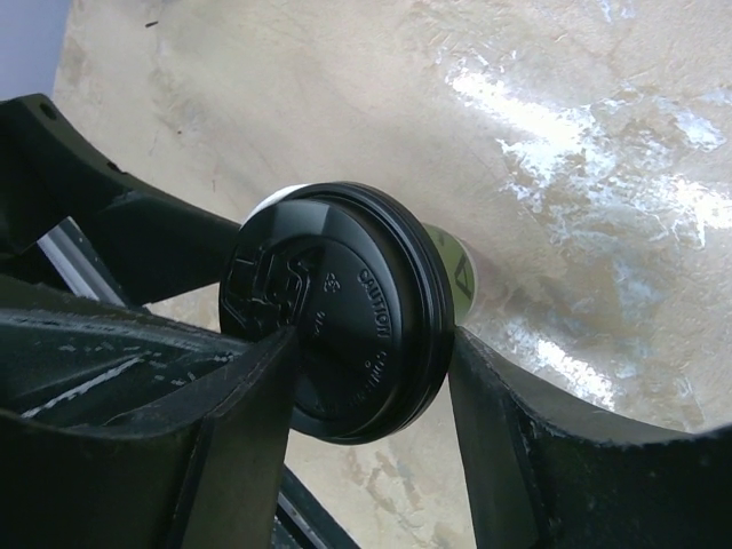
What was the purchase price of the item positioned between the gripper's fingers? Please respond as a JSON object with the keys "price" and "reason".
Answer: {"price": null, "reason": "The price cannot be determined from the photo."}
Between the lid located at (x=332, y=303) and the surface at (x=89, y=196), which is further from where the shot was taken?
Answer: The surface at (x=89, y=196).
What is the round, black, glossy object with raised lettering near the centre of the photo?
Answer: It is a plastic lid of the kind used on disposable hot-drink cups.
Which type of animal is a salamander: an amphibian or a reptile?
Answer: A salamander is an amphibian.
In this image, which is closer: the surface at (x=548, y=101) or the surface at (x=81, y=192)?
Answer: The surface at (x=81, y=192).
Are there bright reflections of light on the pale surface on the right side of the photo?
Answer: Yes, bright reflections are visible on the pale surface on the right side.
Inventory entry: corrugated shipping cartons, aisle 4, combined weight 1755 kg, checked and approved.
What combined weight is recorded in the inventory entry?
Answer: 1755 kg
